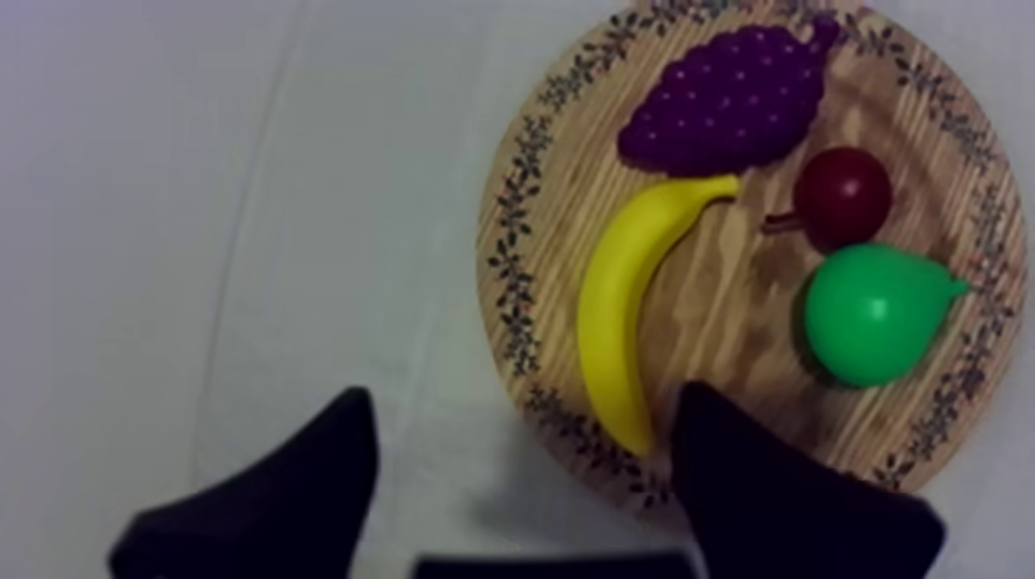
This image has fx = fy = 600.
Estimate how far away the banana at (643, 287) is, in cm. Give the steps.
True size ~ 13.7 cm
Edge pixels: (599, 421), (679, 180)
Size in pixels = sqrt((679 - 599)**2 + (421 - 180)**2) = 254 px
Distance = focal length * true size / size in pixels = 600 * 13.7 / 254 = 32.4 cm
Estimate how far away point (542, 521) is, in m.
0.353
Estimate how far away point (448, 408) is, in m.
0.379
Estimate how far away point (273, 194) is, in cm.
44.0
